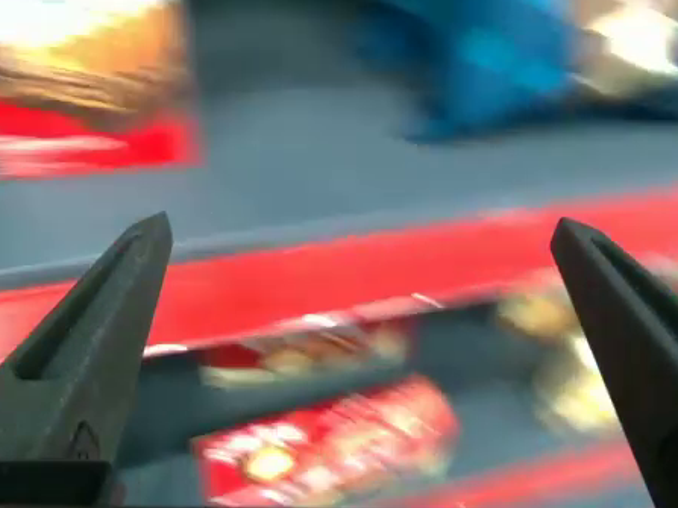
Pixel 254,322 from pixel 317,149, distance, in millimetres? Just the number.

105

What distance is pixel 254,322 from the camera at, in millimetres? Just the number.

241

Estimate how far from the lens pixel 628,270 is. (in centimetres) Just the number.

10.4

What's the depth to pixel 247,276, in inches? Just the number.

9.1

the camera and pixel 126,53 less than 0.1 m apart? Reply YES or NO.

NO

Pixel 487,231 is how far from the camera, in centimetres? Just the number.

25.6

